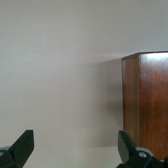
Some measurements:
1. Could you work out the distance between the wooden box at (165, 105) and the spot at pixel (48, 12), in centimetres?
58.2 centimetres
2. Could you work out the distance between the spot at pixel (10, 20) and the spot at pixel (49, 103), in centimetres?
40.5 centimetres
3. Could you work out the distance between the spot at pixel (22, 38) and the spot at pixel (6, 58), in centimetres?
11.3 centimetres
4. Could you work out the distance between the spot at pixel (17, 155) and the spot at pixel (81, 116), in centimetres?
55.6 centimetres
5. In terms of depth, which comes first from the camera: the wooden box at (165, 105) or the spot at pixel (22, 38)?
The wooden box at (165, 105)
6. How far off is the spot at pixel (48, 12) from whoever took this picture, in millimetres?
624 millimetres
